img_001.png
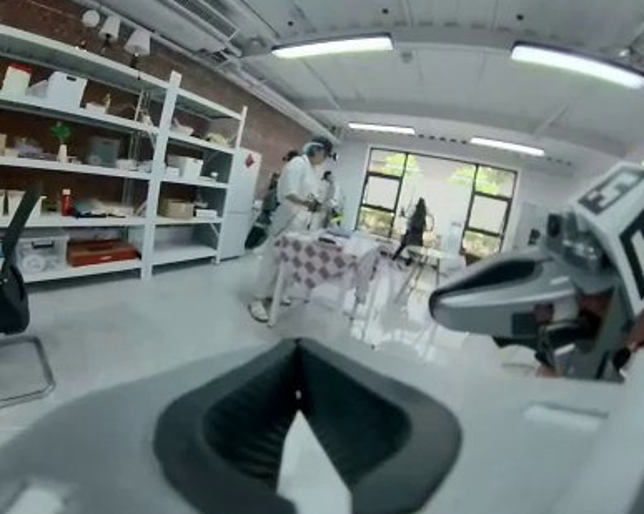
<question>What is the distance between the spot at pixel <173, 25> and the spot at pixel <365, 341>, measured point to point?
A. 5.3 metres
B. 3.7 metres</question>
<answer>B</answer>
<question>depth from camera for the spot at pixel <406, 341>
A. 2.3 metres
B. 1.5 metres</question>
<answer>A</answer>
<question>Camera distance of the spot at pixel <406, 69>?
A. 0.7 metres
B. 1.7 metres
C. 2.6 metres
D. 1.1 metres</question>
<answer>C</answer>
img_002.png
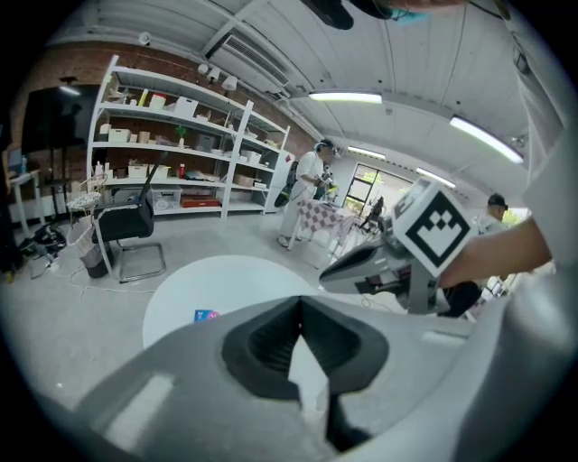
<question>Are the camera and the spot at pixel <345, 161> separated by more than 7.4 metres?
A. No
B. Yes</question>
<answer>A</answer>
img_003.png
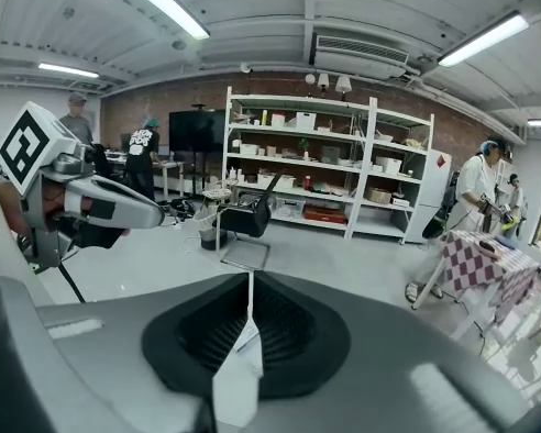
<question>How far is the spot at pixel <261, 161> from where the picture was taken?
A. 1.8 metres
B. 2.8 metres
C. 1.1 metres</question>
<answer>B</answer>
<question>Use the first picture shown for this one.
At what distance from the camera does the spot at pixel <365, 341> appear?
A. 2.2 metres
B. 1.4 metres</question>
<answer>A</answer>
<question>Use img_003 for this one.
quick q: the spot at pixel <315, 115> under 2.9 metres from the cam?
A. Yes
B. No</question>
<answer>A</answer>
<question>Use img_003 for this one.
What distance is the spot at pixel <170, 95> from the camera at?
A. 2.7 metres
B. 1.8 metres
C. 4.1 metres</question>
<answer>A</answer>
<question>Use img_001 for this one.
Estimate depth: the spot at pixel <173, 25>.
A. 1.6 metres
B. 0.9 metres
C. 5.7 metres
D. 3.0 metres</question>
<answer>A</answer>
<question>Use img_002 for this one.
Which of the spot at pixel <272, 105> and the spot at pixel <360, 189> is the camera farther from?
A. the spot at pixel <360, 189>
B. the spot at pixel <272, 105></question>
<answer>A</answer>
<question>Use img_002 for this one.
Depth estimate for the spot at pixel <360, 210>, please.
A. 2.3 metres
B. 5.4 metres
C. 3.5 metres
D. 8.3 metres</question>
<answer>B</answer>
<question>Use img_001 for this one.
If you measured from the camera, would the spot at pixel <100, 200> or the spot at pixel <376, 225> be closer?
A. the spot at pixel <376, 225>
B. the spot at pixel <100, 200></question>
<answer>B</answer>
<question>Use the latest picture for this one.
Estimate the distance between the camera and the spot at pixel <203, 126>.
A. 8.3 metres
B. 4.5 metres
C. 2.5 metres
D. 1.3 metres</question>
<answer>C</answer>
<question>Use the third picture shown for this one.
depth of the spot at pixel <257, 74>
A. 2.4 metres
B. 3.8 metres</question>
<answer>A</answer>
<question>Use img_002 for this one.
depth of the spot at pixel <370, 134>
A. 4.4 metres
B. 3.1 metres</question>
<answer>B</answer>
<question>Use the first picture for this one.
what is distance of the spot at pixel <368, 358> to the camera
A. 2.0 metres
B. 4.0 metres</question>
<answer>A</answer>
